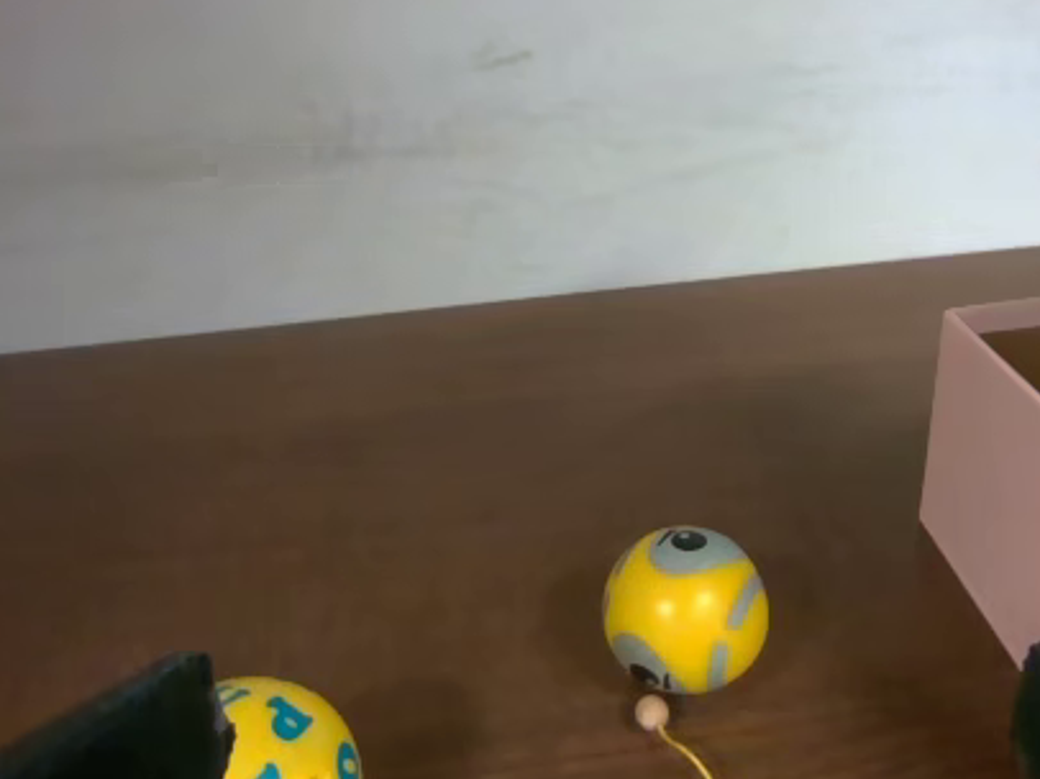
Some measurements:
| measured depth of the ball @ 685,598 | 270 mm. |
| width across the ball @ 685,598 | 55 mm. |
